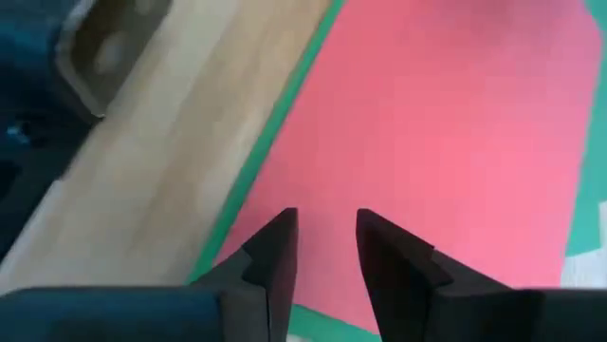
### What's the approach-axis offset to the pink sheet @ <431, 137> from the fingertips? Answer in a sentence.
The forward offset of the pink sheet @ <431, 137> from the gripper's fingertips along the approach axis is 2.5 in.

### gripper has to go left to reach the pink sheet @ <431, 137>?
No.

